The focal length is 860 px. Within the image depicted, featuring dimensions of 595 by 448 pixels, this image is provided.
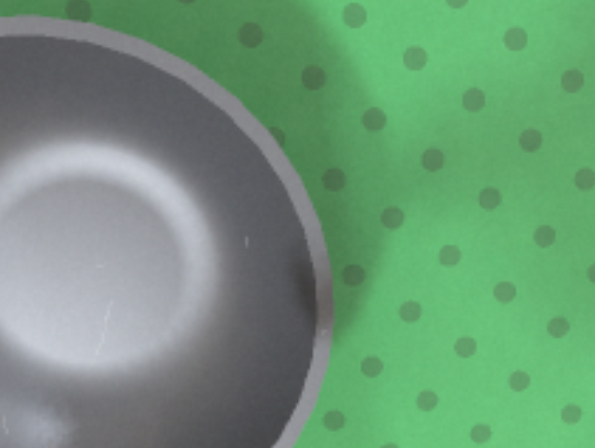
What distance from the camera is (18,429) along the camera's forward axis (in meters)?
0.180

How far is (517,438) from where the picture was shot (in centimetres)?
19.0

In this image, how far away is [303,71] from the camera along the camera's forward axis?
0.175 metres

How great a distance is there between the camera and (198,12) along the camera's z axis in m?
0.173
